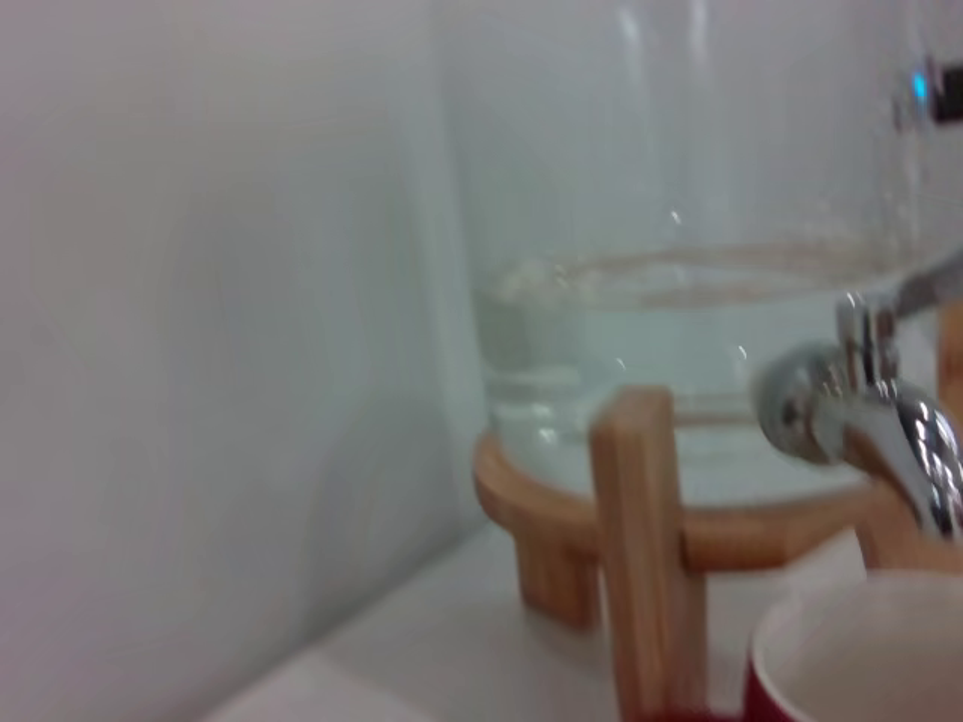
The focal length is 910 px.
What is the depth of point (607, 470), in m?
0.23
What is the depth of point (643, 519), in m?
0.23
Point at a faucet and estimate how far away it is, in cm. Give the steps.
Pixel: (834, 402)
Edge pixels: (753, 396), (929, 396)
Span in pixels = 929 - 753 = 176 px
Real span ~ 4.5 cm
Depth = focal length * real span / span in pixels = 910 * 4.5 / 176 = 23.3 cm
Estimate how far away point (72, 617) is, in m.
0.33
